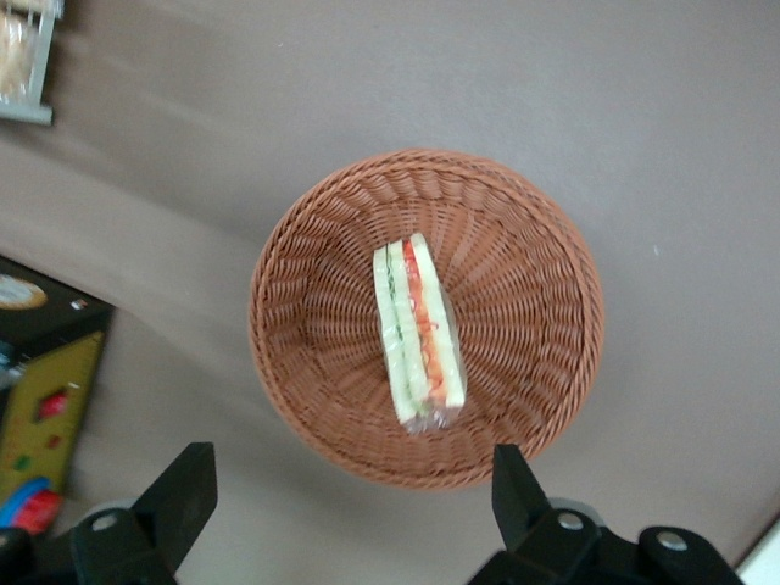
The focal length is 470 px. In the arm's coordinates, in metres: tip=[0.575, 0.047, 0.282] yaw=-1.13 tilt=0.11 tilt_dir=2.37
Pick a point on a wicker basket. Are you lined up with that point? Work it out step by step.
Wicker basket: pixel (516, 268)
Spot straight below the gripper: (403, 315)
Offset right in the image ≈ 0.092 m
Offset up in the image ≈ 0.024 m
Image right, in the arm's axes = (cos(yaw), sin(yaw)) = (cos(-1.13), sin(-1.13)) = (0.427, -0.904)
Image up, in the arm's axes = (-sin(yaw), cos(yaw)) = (0.904, 0.427)
Move = offset right · image right + offset up · image up = 0.092 · (0.427, -0.904) + 0.024 · (0.904, 0.427) = (0.061, -0.073) m
Target = tip + move = (0.575, 0.047) + (0.061, -0.073) = (0.636, -0.026) m
Distance to move = √(0.061² + (-0.073)²) = 0.095 m
Lined up (within 0.02 m)? 0.095 ≥ 0.02, so no
